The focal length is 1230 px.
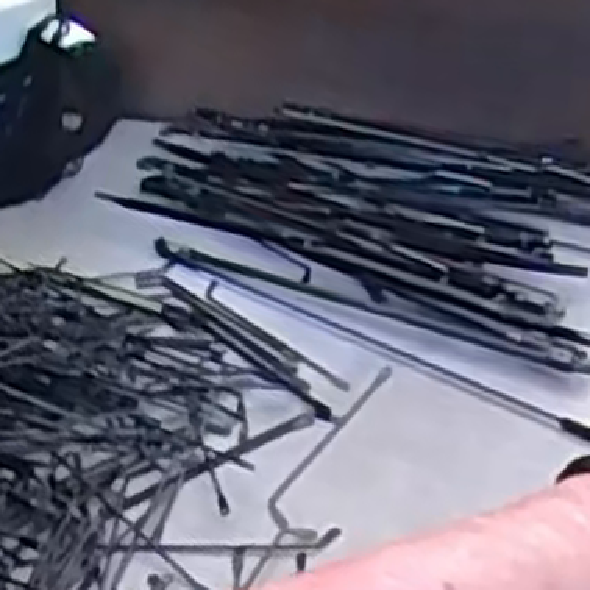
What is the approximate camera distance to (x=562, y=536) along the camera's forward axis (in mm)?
270

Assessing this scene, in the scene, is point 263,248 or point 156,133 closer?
point 263,248

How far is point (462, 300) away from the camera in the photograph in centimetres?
46.6

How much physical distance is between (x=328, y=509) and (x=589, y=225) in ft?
0.679

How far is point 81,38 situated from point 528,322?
0.216 metres

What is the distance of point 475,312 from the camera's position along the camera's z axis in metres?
0.461

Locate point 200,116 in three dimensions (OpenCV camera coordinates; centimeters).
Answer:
(-4.6, -8.8, 60.2)

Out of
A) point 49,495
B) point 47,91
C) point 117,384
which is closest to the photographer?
point 49,495

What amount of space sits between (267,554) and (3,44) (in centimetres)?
25.2

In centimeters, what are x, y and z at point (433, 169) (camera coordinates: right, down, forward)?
(6.2, -5.7, 55.3)

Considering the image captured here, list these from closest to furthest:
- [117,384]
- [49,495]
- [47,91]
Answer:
[49,495] → [117,384] → [47,91]

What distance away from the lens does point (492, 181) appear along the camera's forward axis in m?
0.548

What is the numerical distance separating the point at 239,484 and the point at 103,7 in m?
0.295

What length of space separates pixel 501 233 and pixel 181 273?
132mm

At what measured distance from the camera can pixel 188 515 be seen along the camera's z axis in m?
0.380

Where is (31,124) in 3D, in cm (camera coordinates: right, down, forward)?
(-11.3, -7.3, 52.5)

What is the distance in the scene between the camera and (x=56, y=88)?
1.701ft

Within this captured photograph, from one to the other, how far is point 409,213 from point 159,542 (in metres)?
0.209

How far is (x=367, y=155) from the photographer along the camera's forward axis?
565 mm

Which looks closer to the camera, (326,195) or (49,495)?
(49,495)

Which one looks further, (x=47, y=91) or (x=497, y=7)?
(x=497, y=7)

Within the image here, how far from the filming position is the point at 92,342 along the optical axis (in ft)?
1.461

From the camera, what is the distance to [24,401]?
0.398 meters
